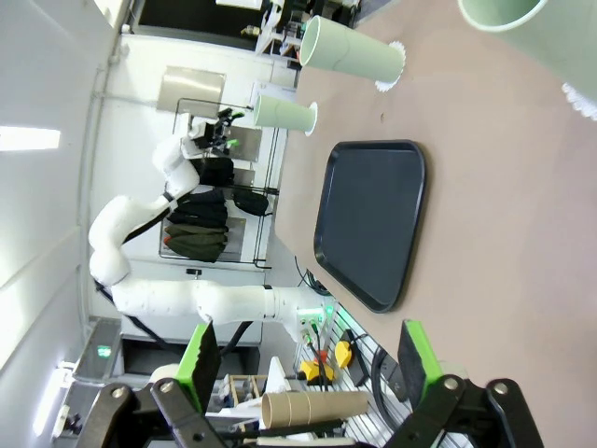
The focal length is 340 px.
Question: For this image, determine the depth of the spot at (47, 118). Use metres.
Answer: about 2.40 meters

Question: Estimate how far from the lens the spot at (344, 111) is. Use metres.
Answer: about 0.70 meters

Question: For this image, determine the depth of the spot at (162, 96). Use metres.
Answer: about 3.80 meters

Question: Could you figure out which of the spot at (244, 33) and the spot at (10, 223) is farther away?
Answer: the spot at (244, 33)

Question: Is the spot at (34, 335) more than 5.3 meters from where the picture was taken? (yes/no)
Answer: no

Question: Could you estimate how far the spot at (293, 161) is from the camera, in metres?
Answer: about 1.02 meters

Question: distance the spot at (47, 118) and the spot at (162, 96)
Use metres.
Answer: about 1.67 meters

